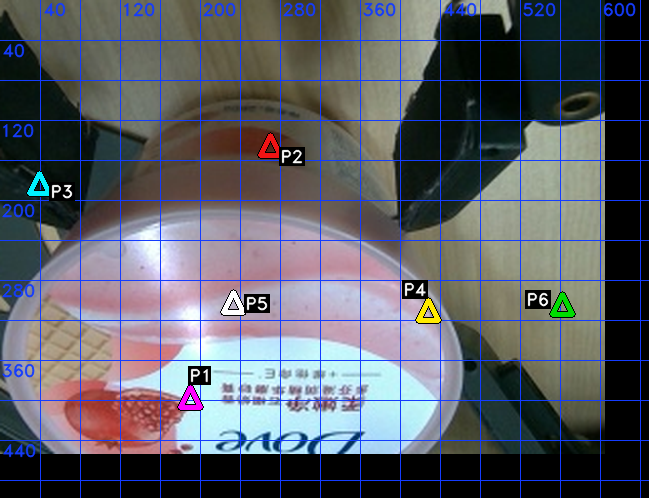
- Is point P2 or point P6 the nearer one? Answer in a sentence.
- Measured from the camera, the closer of point P2 and point P6 is point P2.
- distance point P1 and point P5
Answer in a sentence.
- Measured in 3D, the distance from point P1 to point P5 is 2.3 centimeters.
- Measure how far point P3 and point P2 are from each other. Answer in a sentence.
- The distance separating point P3 and point P2 is roughly 4.2 centimeters.
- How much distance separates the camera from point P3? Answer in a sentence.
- The camera is separated from point P3 by 7.6 centimeters.
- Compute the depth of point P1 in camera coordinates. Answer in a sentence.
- The depth of point P1 is 8.1 centimeters.
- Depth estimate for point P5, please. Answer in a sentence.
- Point P5 lies at roughly 7.3 centimeters from the camera.
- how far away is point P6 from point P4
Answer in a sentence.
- The vector from point P4 to point P6 has a length of 13.9 centimeters.
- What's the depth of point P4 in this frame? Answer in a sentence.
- Point P4 is at a depth of 7.6 centimeters.
